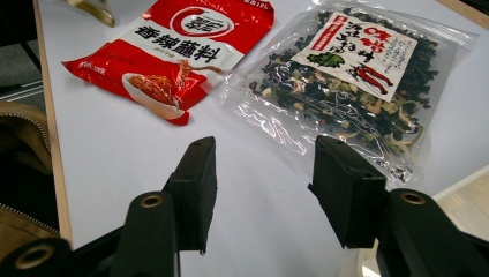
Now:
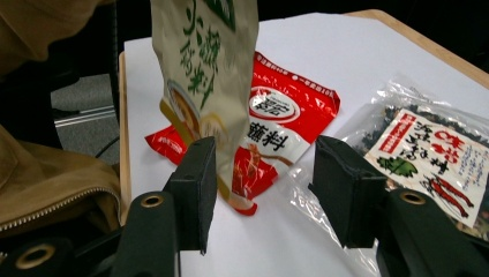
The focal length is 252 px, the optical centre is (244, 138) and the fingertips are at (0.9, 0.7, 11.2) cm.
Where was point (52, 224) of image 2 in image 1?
out of view
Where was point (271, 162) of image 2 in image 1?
[202, 72]
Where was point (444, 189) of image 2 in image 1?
[368, 74]
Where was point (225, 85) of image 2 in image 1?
out of view
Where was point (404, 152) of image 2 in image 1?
[333, 48]
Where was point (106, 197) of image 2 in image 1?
[28, 129]
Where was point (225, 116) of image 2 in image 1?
out of view
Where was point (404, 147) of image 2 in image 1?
[334, 44]
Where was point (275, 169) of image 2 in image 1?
[206, 78]
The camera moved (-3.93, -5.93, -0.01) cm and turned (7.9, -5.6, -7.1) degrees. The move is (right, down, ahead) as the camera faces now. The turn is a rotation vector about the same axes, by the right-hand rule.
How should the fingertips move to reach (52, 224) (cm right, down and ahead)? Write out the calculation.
Same point in image 1: out of view, so can't triangulate
Estimated depth ≈ 22.9 cm
Right of the camera ≈ -17.6 cm
Down from the camera ≈ 7.9 cm
Offset = (right, down, depth) − fingertips = (-17.6, 7.9, 22.9) − (0.9, 0.7, 11.2) = (-18.5, 7.2, 11.7) cm
Between the fingers? no
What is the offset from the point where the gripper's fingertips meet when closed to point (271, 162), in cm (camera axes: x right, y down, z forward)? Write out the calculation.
Same point in image 1: (202, 72)
Lens distortion: small
With the camera's turn undone = (202, 72) rotated by (-7.9, 5.6, 7.1) degrees = (234, 105)
Parallax in y = 105 − 162 = -57 px
Pixels from centre = 105 − 138 = -33 px
Depth = (focal length × move down − pixels from centre × move ahead) ÷ parallax = (252 × (-5.93) − (-33) × (-0.01)) ÷ (-57) = (-1494.36 − 0.33) ÷ (-57) = -1494.69 ÷ (-57) = 26.2 cm
Right of the camera = (x − centre x) × depth ÷ focal length = (271 − 244) × 26.2 ÷ 252 = 2.8 cm
Down from the camera = (y − centre y) × depth ÷ focal length = (162 − 138) × 26.2 ÷ 252 = 2.5 cm
Offset = (right, down, depth) − fingertips = (2.8, 2.5, 26.2) − (0.9, 0.7, 11.2) = (1.9, 1.8, 15.0) cm
Between the fingers? no
